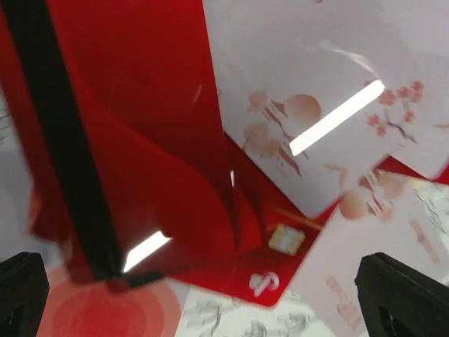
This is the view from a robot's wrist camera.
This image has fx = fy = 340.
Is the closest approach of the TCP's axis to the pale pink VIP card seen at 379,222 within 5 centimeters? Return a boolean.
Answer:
false
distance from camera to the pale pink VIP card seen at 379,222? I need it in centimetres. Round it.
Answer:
approx. 12 centimeters
